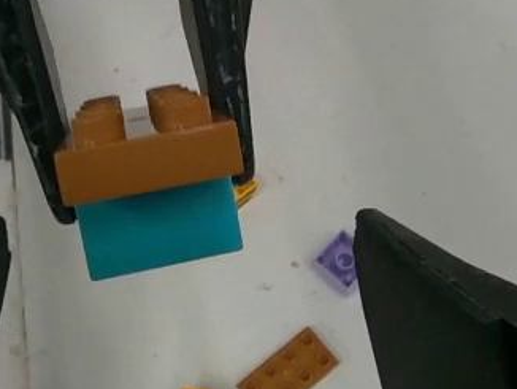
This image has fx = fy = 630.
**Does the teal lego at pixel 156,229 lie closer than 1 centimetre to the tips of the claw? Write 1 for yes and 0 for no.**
0

